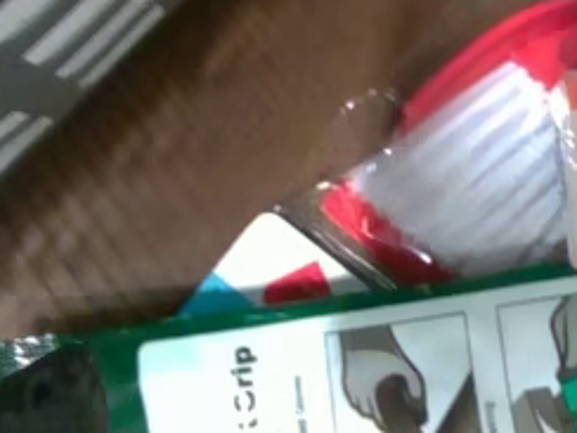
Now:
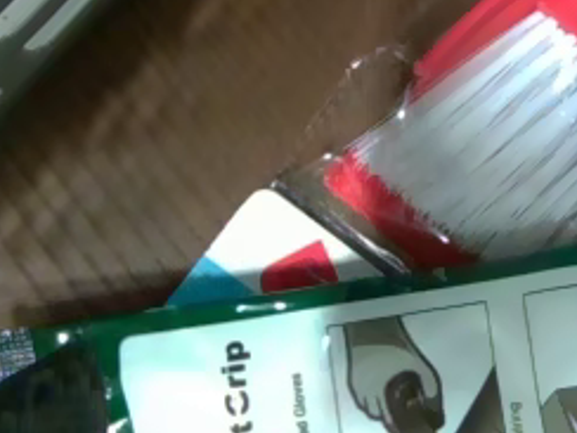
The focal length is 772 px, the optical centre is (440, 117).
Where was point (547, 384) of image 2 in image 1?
[517, 386]
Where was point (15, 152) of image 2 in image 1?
[42, 178]
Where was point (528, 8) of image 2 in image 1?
[502, 58]
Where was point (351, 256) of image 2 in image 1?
[343, 275]
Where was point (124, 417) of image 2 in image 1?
[140, 415]
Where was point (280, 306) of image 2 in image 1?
[283, 315]
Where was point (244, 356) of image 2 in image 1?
[251, 359]
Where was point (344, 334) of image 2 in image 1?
[340, 341]
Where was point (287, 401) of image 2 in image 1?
[288, 400]
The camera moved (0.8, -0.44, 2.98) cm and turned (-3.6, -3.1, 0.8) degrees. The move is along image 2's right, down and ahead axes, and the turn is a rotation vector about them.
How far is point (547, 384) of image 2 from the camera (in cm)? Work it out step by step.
Match in image 1: (517, 386)
Lens distortion: small
With the camera's turn undone = (517, 386) rotated by (3.6, 3.1, -0.8) degrees = (561, 333)
Shift in y = 333 - 384 = -51 px
Pixels from centre = 333 - 117 = 216 px
Depth = (focal length * move down - pixels from centre * move ahead) / shift = (772 * (-0.44) - 216 * 2.98) / (-51) = (-339.68 - 643.68) / (-51) = -983.36 / (-51) = 19.3 cm
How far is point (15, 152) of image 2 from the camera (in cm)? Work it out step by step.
Match in image 1: (42, 178)
Lens distortion: small
With the camera's turn undone = (42, 178) rotated by (3.6, 3.1, -0.8) degrees = (95, 134)
Shift in x = 95 - 15 = 80 px
Pixels from centre = 95 - 440 = -345 px
Depth = (focal length * move right - pixels from centre * move ahead) / shift = (772 * 0.8 - (-345) * 2.98) / 80 = (617.6 - (-1028.1)) / 80 = 1645.7 / 80 = 20.6 cm
